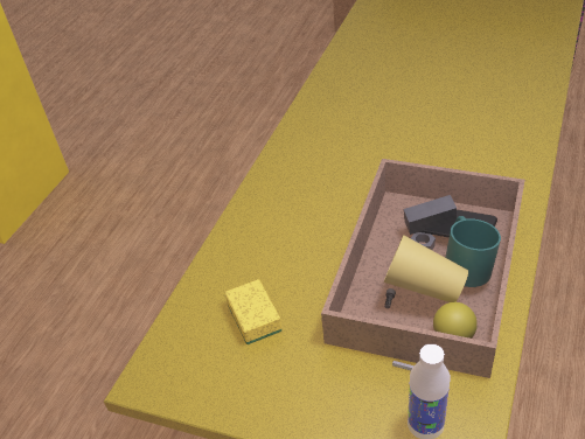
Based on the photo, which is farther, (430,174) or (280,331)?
(430,174)

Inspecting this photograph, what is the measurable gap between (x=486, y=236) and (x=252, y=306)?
397mm

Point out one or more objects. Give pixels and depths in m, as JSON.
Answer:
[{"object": "cup", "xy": [425, 272], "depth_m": 1.060}, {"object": "bottle", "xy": [429, 394], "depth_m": 0.888}, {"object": "sponge", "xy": [253, 312], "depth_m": 1.119}, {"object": "mug", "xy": [469, 257], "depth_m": 1.089}]

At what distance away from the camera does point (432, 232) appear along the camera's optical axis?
121.8 centimetres

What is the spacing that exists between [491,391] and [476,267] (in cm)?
19.7

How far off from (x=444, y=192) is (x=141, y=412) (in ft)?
2.150

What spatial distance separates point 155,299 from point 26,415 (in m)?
0.481

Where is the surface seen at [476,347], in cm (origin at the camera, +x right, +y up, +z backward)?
(26.4, -18.3, -98.9)

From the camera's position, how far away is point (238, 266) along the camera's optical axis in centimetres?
124.4

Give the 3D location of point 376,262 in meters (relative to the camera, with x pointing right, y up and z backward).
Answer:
(0.146, -0.074, -1.218)

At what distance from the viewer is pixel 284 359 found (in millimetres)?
1091

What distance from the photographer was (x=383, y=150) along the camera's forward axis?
144.8 centimetres

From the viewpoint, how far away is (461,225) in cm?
114.2

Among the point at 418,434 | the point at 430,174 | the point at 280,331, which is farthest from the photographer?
the point at 430,174

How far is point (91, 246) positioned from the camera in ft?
7.795

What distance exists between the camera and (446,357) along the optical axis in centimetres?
102.9

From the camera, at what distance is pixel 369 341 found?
3.487ft
